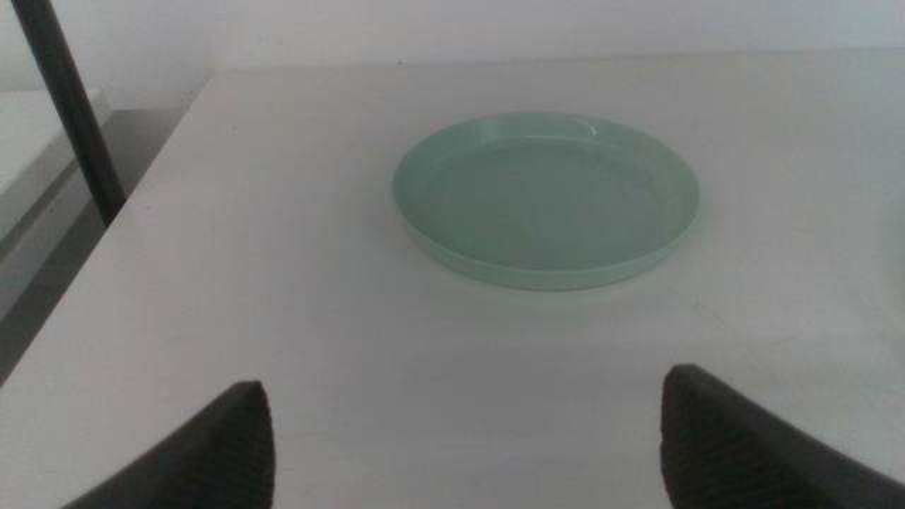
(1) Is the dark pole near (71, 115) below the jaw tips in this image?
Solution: No.
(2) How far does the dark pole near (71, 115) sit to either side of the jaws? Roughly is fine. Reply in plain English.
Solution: Should be 230 mm left.
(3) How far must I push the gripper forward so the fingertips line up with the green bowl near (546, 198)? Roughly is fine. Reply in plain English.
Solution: About 299 mm along the axis.
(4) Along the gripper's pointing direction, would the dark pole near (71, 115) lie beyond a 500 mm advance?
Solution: No
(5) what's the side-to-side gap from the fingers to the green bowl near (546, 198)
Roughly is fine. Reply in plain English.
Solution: Best guess: 57 mm right.
